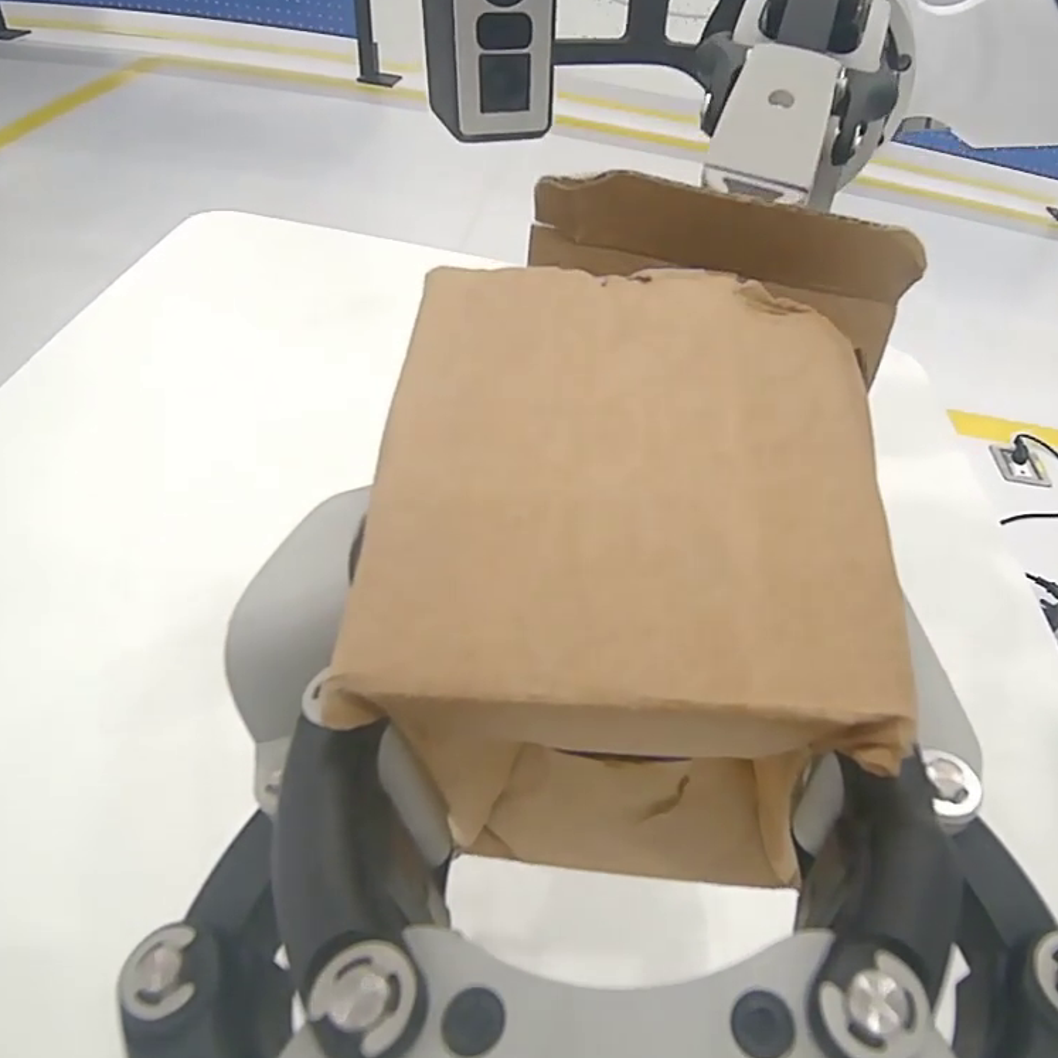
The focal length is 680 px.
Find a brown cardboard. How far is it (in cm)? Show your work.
Pixel: (629, 547)
Opposite edges: (362, 547), (889, 555)
Size in the image = √((889 - 362)² + (555 - 547)²) = 527 px
True size ≈ 7.0 cm
Distance = focal length · true size / size in the image = 680 · 7.0 / 527 = 9.0 cm
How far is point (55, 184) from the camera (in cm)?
171.7
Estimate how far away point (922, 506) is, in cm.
44.0
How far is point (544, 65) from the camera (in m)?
0.206
